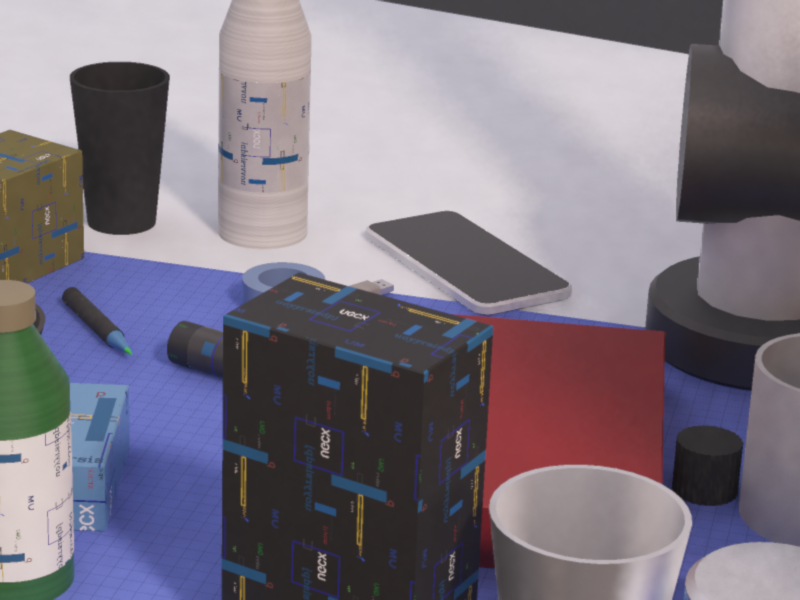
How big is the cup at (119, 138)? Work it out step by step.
Actual span ≈ 11.7 cm
Edges: (119, 61), (119, 234)
Apparent span = 234 - 61 = 173 px
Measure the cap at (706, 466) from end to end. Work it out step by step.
Actual span ≈ 4.3 cm
Edges: (703, 504), (711, 426)
Apparent span = sqrt((711 - 703)^2 + (504 - 426)^2) = 78 px
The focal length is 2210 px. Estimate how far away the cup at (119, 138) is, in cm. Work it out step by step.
Depth = focal length * actual span / apparent span = 2210 * 11.7 / 173 = 149.5 cm
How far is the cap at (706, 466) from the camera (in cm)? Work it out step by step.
Depth = focal length * actual span / apparent span = 2210 * 4.3 / 78 = 121.8 cm
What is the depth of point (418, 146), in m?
1.654
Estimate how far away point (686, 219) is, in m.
1.282
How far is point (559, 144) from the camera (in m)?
1.671
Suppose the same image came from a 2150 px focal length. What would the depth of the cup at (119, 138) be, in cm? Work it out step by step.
Depth = focal length * actual span / apparent span = 2150 * 11.7 / 173 = 145.4 cm
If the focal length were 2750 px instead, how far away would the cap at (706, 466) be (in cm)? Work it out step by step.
Depth = focal length * actual span / apparent span = 2750 * 4.3 / 78 = 151.6 cm
